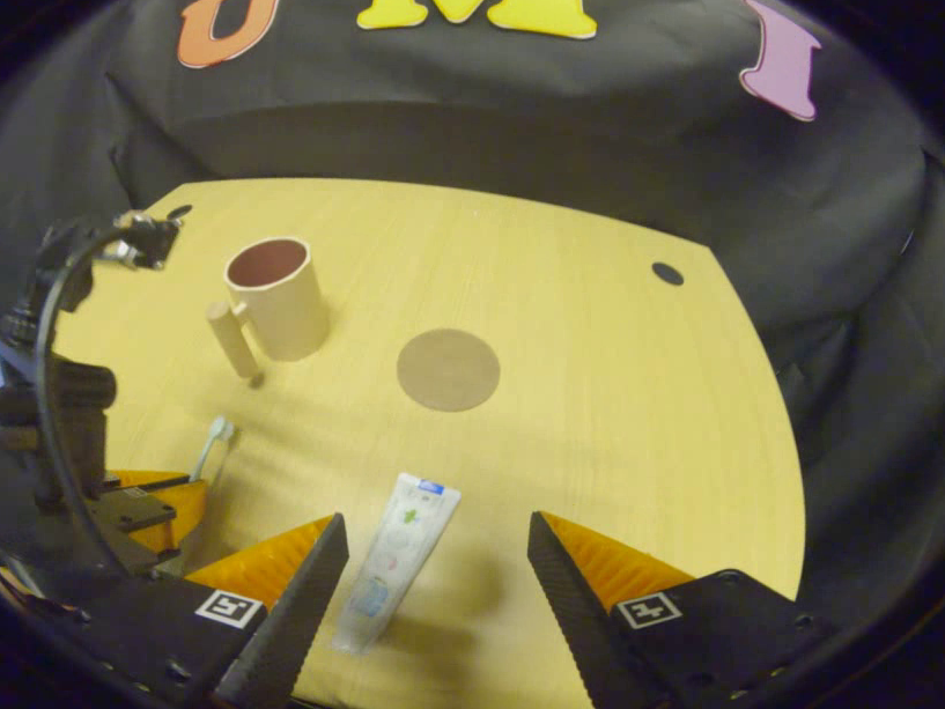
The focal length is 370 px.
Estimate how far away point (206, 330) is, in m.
0.349
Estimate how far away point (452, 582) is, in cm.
20.6
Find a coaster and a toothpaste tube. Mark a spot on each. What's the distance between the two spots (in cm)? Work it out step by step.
Coaster: pixel (448, 369), depth ≈ 32.7 cm
Toothpaste tube: pixel (393, 562), depth ≈ 20.5 cm
Difference across the image ≈ 14.3 cm
Depth difference = 32.7 − 20.5 = 12.2 cm
Straight-line distance = √(difference across the image² + depth difference²) = √(14.3² + 12.2²) = 18.8 cm
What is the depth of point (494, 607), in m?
0.194
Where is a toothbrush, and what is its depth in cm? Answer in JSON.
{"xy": [218, 431], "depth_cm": 24.9}
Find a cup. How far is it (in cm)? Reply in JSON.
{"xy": [275, 296], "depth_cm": 25.7}
